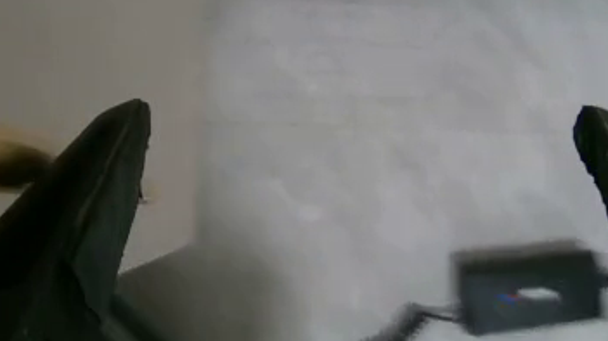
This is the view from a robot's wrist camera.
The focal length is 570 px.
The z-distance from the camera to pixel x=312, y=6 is 82 centimetres.
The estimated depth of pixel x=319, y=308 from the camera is 79 centimetres.
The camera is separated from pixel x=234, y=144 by 79 centimetres.
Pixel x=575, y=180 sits 84 centimetres from the camera.
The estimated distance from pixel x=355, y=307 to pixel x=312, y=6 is 44 centimetres.
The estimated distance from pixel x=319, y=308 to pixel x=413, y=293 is 13 centimetres.
